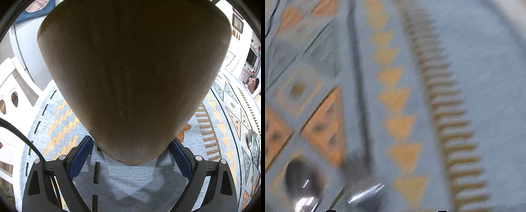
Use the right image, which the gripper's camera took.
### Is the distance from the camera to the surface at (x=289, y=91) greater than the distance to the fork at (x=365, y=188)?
yes

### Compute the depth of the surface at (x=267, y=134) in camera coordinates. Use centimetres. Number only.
19.8

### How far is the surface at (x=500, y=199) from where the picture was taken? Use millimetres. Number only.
152

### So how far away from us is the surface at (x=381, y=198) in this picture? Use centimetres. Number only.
16.1

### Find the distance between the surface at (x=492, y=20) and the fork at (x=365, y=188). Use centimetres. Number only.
24.0

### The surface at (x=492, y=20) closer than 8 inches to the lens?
no

